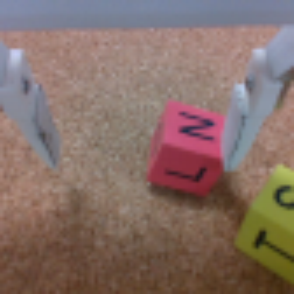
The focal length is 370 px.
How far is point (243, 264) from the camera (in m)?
0.184
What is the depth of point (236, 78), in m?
0.288
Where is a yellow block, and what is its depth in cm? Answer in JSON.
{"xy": [264, 232], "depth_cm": 17.0}
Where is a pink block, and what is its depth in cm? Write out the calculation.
Position in the image: (187, 152)
Endpoints: (179, 186), (198, 111)
Span in the image = sqrt((198 - 179)^2 + (186 - 111)^2) = 77 px
True span: about 4.1 cm
Distance = focal length * true span / span in the image = 370 * 4.1 / 77 = 19.7 cm
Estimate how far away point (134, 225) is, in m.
0.195
